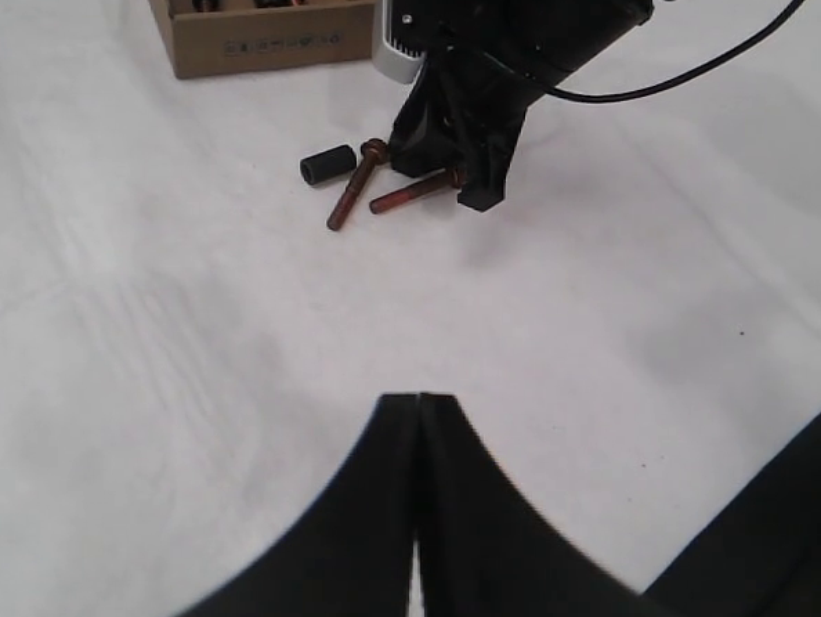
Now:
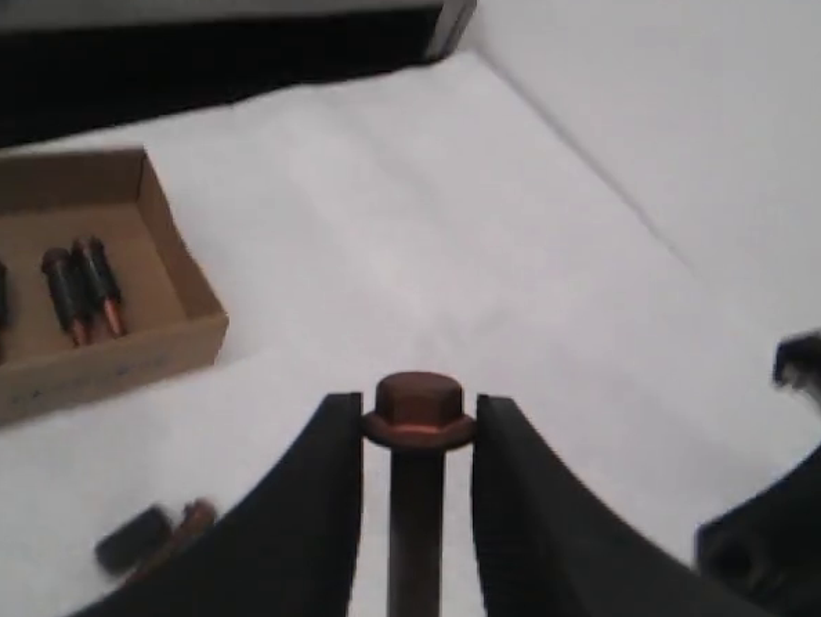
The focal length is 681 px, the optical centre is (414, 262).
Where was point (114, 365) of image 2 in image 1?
[299, 34]
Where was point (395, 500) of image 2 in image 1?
moved
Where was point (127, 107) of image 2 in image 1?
out of view
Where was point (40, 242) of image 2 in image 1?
out of view
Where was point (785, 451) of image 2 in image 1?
out of view
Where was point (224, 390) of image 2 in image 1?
[386, 77]
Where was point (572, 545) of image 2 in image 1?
on the gripper
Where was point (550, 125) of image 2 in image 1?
out of view
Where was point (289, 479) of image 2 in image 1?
on the gripper
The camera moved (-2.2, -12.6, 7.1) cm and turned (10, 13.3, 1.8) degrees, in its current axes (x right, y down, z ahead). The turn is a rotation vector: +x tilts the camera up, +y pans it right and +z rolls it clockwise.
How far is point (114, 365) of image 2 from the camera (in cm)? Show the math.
In image 1: (299, 34)
Lens distortion: small
Without the rotation = (299, 34) rotated by (-10, -13.3, -1.8) degrees = (130, 156)
Parallax in y = 156 - 365 = -209 px
Pixels from centre = 156 - 262 = -106 px
Depth = (focal length * move down - pixels from centre * move ahead) / parallax = (681 * (-12.6) - (-106) * 7.1) / (-209) = (-8580.6 - (-752.6)) / (-209) = -7828 / (-209) = 37.5 cm
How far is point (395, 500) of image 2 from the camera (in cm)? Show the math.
In image 1: it moved, so can't triangulate
Estimated depth: about 12.0 cm
